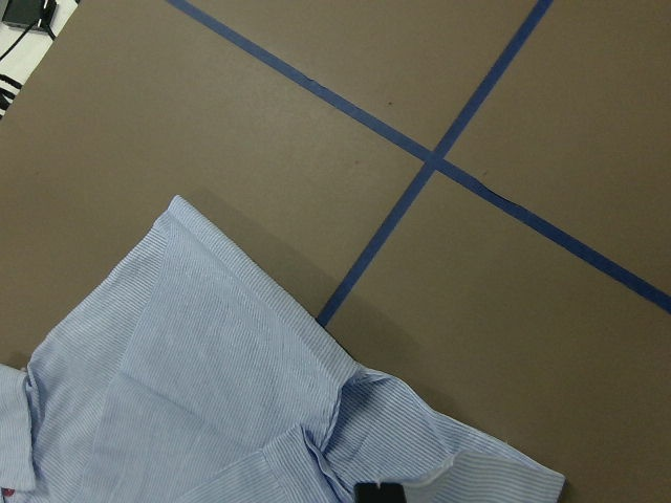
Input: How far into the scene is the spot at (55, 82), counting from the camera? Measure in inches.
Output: 19.3 inches
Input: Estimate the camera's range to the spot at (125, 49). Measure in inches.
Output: 18.7 inches
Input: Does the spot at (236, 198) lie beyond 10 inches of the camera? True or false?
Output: true
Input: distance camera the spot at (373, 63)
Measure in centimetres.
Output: 40.6 centimetres
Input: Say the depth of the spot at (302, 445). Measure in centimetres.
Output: 36.1 centimetres
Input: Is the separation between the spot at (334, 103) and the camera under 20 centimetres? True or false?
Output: false
